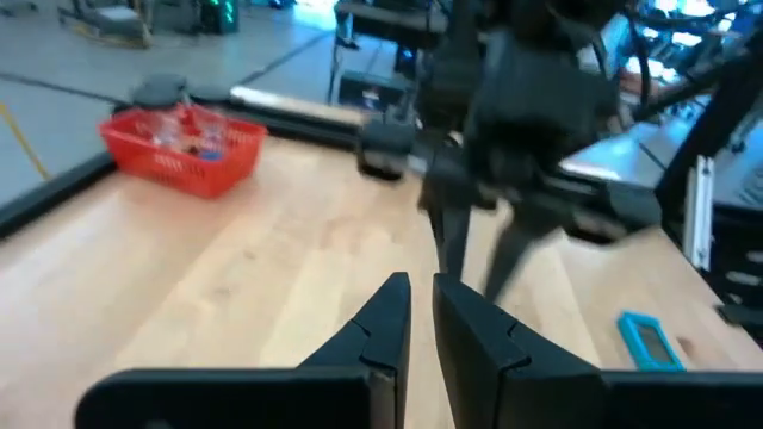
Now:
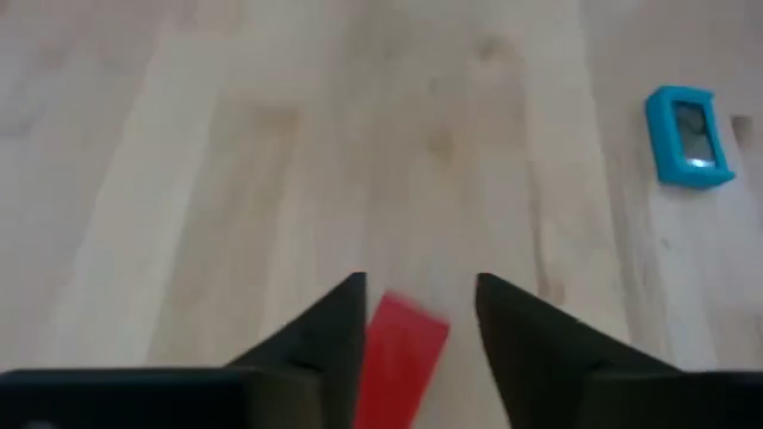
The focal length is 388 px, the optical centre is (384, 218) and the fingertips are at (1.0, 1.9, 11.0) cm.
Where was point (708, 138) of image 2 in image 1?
[663, 346]
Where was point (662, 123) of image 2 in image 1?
[631, 334]
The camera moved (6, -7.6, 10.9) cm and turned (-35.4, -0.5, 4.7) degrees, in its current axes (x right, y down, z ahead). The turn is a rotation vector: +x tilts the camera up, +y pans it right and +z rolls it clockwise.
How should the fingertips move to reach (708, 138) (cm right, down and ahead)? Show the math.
Match in image 1: (663, 346)
Lens distortion: small
With the camera's turn undone = (663, 346) rotated by (35.4, 0.5, -4.7) degrees = (671, 74)
Disparity in y = 74 - 138 = -64 px
Pixels from centre = 74 - 218 = -144 px
Depth = (focal length * move down - pixels from centre * move ahead) / disparity = (388 * (-7.6) - (-144) * 10.9) / (-64) = (-2948.8 - (-1569.6)) / (-64) = -1379.2 / (-64) = 21.6 cm
Right of the camera: about 18.3 cm
Down from the camera: about -4.5 cm
Offset = (right, down, depth) - fingertips = (18.3, -4.5, 21.6) - (1.0, 1.9, 11.0) = (17.3, -6.4, 10.6) cm
Between the fingers? no
